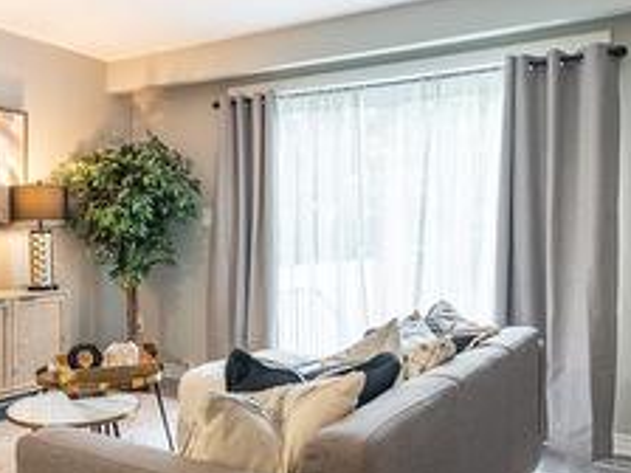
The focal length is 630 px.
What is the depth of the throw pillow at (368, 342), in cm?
228.4
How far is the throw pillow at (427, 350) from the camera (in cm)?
215.2
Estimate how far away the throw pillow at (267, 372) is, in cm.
187.5
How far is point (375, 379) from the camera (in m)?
1.796
